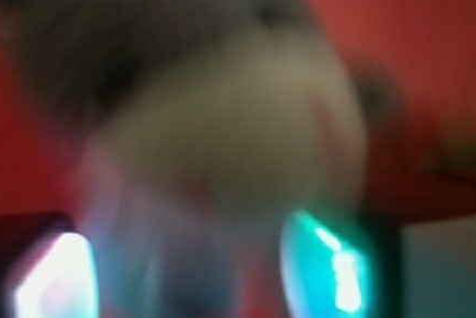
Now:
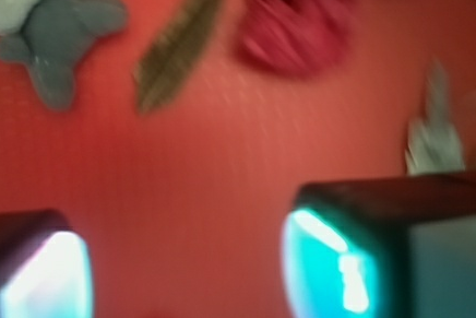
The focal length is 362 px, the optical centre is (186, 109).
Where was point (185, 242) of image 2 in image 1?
out of view
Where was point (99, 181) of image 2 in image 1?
out of view
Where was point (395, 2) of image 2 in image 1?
out of view
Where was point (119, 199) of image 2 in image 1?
out of view
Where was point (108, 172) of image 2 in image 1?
out of view
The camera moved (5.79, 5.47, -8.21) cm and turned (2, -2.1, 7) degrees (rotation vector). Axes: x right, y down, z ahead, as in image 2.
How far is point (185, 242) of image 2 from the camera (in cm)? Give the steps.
Match in image 1: out of view, so can't triangulate
Depth by eye ≈ 17.7 cm
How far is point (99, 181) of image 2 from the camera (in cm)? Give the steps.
Match in image 1: out of view, so can't triangulate
Depth by eye ≈ 17.8 cm
